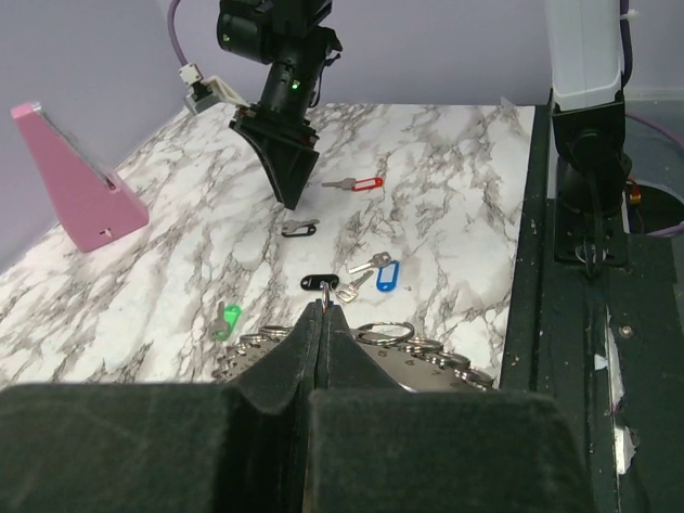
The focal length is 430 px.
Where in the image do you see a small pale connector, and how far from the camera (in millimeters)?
(204,95), 468 millimeters

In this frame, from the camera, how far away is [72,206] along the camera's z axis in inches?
23.22

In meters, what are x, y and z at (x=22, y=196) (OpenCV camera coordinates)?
(-0.498, -0.093, 0.656)

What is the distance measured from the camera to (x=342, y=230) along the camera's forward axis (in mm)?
566

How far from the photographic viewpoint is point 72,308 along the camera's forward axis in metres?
0.551

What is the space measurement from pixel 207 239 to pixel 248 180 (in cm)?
13.5

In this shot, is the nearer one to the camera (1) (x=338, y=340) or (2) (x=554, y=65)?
(1) (x=338, y=340)

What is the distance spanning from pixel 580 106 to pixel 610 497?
1.108ft

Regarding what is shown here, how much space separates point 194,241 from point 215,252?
47 mm

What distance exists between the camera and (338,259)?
52.8 centimetres

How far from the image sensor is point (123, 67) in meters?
0.790

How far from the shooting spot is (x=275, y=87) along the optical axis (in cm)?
46.9

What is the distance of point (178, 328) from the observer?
19.57 inches

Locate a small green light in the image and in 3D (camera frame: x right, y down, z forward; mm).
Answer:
[295, 86], at (-51, -187, 468)

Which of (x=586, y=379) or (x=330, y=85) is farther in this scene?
(x=330, y=85)

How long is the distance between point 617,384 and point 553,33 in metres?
0.314

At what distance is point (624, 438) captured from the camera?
1.095ft

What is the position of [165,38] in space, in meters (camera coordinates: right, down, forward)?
(-0.364, -0.449, 0.873)

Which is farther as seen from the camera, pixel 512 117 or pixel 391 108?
pixel 391 108
